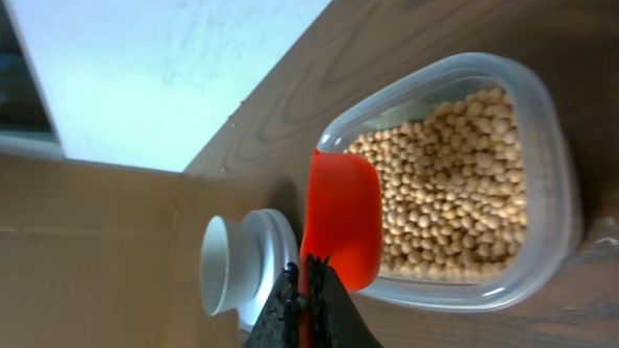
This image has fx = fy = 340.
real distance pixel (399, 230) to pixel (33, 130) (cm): 108
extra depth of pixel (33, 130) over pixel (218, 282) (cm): 45
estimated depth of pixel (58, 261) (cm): 96
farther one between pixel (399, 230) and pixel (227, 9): pixel (227, 9)
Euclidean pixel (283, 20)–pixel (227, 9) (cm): 7
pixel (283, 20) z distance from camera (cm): 45
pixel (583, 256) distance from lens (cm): 17
